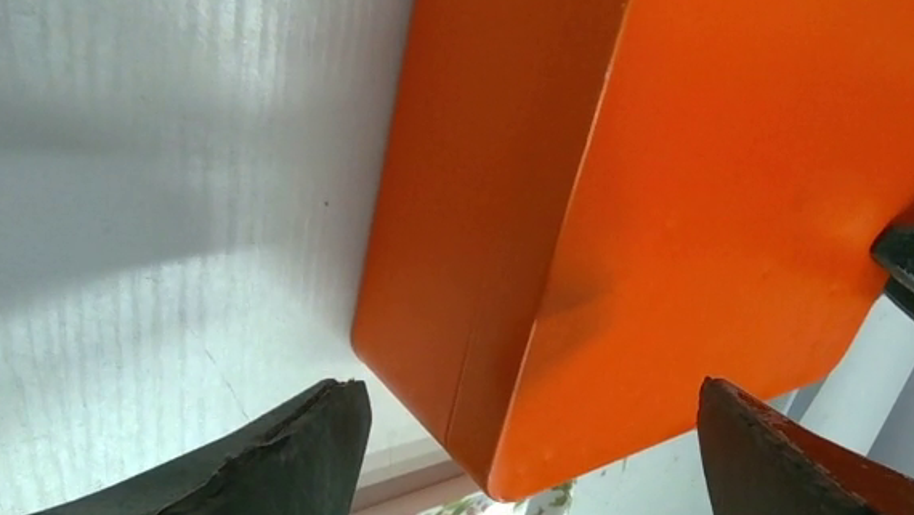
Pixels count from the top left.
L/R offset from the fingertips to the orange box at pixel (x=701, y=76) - right: 36 millimetres
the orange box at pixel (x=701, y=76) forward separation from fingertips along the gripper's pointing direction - 46 millimetres
